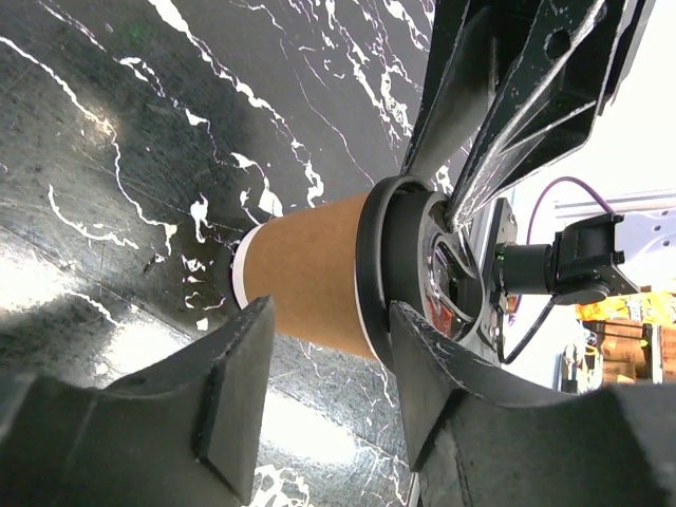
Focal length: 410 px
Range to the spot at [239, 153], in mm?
227
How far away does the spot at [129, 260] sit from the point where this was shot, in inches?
7.0
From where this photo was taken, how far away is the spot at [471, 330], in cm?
18.8
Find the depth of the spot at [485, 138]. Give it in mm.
167
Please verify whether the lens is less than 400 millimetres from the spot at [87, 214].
yes
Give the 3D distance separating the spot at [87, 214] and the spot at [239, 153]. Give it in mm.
87
